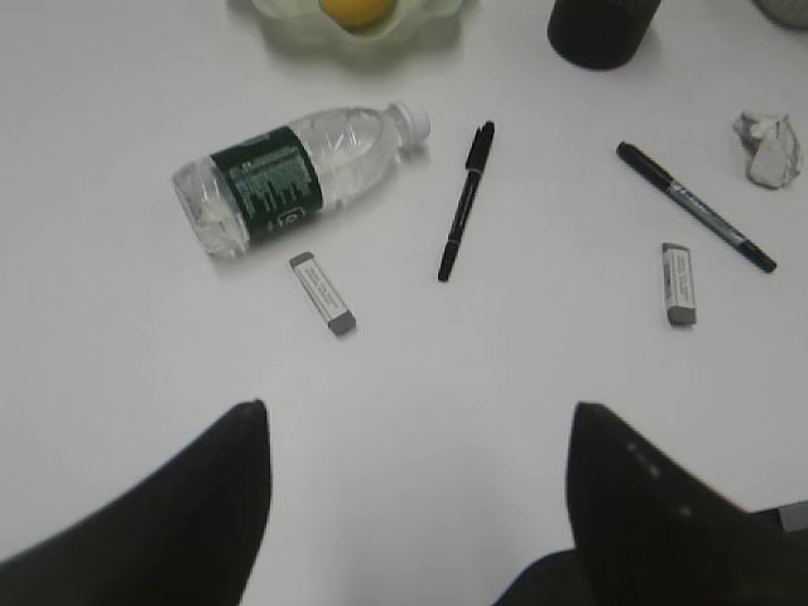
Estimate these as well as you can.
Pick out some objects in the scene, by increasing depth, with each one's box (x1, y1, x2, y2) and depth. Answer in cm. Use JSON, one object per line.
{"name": "clear plastic bottle", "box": [172, 102, 431, 258], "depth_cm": 36.9}
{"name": "small gray white bar", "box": [289, 251, 356, 336], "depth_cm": 38.7}
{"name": "small gray white bar", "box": [663, 242, 696, 326], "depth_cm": 42.0}
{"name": "black marker pen", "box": [616, 143, 776, 273], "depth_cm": 46.5}
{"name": "crumpled white paper", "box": [732, 111, 804, 188], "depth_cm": 47.2}
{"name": "black cup", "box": [548, 0, 660, 69], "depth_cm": 49.2}

